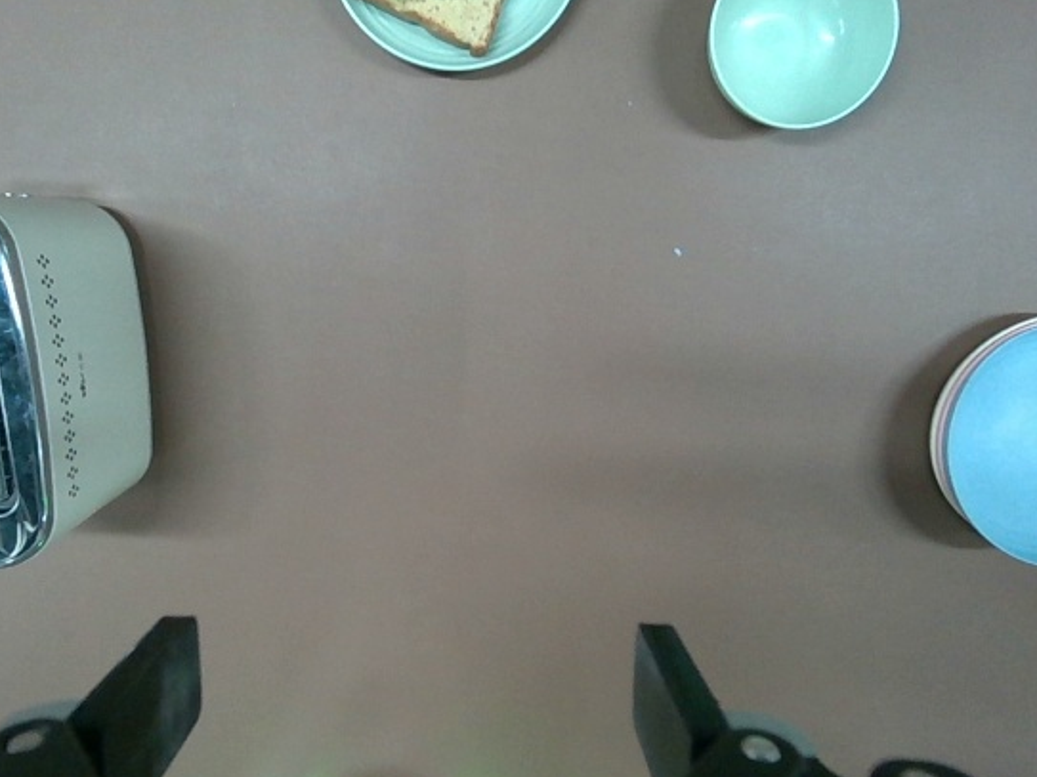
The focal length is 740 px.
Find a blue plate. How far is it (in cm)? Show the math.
Location: (1024, 443)
Opposite edges: (998, 333), (998, 548)
Size in the image = 548 - 333 = 215 px
Actual size ~ 17.8 cm
Depth = focal length * actual size / size in the image = 740 * 17.8 / 215 = 61.3 cm
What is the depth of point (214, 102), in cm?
59.7
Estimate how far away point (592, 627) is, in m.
0.676
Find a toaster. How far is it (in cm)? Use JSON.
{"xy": [81, 357], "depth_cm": 51.9}
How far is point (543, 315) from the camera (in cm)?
62.3
